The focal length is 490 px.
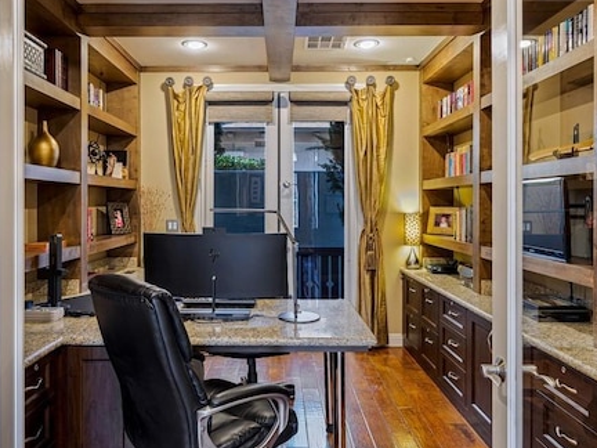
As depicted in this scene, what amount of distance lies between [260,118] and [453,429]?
10.4ft

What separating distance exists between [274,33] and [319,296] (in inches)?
111

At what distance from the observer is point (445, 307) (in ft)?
12.1

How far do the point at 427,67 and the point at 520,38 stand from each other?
3599mm

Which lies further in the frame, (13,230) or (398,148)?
(398,148)

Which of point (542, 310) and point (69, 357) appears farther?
point (69, 357)

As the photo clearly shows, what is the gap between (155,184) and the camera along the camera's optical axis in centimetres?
488

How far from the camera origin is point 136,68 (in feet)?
15.4

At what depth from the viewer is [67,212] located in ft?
10.9

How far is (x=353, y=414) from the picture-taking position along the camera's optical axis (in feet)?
11.2

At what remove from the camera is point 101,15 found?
10.6 feet

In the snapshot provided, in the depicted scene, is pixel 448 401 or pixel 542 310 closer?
pixel 542 310

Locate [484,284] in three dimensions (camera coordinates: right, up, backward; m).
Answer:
(1.28, -0.41, -3.49)

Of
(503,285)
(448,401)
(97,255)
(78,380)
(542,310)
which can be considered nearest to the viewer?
(503,285)

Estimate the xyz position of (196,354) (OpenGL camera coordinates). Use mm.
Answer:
(-462, -589, -2247)

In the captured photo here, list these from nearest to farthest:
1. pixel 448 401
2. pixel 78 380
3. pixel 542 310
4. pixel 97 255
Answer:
pixel 542 310
pixel 78 380
pixel 448 401
pixel 97 255

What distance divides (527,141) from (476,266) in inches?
90.9

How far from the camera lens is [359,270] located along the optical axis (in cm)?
492

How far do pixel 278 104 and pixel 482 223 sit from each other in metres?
2.38

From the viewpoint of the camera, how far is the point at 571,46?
6.91 ft

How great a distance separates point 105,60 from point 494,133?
3.45 meters

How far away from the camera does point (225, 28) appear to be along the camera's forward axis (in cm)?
333

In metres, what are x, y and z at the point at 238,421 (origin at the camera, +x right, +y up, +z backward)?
(-0.25, -0.82, -2.10)
